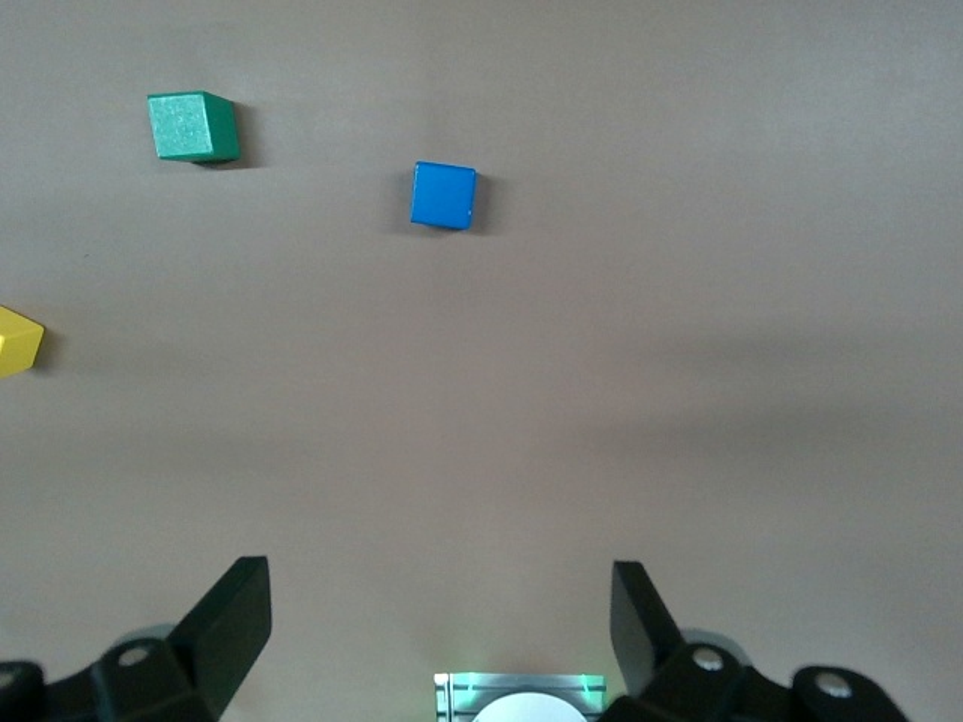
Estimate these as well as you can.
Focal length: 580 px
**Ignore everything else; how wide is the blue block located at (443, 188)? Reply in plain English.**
The real-world width of the blue block located at (443, 188) is close to 5.0 cm.

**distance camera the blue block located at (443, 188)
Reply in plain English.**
Looking through the camera, the blue block located at (443, 188) is about 48.0 cm away.

